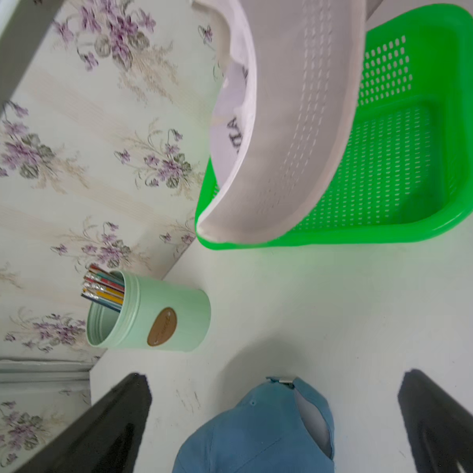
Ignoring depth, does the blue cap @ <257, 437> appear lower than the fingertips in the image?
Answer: Yes.
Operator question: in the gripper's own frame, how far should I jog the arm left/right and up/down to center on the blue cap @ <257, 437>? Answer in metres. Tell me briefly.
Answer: You'd move 0.017 m to the left and 0.190 m down.
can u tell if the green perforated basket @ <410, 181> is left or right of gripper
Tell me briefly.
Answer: Right for the green perforated basket @ <410, 181>.
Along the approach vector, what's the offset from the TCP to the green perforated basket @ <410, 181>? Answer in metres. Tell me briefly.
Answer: 0.273 m along the approach axis.
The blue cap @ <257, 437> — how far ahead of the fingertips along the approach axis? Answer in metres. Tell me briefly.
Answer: Around 0.082 m to go.
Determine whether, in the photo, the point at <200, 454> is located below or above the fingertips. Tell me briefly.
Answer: In the photo, the point at <200, 454> is below the fingertips.
